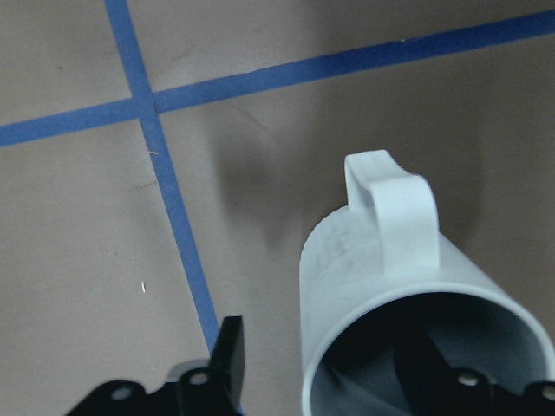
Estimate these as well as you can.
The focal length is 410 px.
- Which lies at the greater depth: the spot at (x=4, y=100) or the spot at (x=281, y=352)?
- The spot at (x=281, y=352) is more distant.
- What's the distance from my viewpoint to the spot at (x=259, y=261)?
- It's roughly 22.7 centimetres from the lens.
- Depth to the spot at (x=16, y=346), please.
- The depth is 25.0 centimetres.
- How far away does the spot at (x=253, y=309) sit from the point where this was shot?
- I'd estimate 23.9 centimetres.
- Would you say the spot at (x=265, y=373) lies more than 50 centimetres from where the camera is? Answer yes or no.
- No.
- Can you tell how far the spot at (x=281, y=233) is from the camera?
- About 22.1 centimetres from the camera.
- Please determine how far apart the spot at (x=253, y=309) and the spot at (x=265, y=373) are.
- The distance is about 4.8 centimetres.
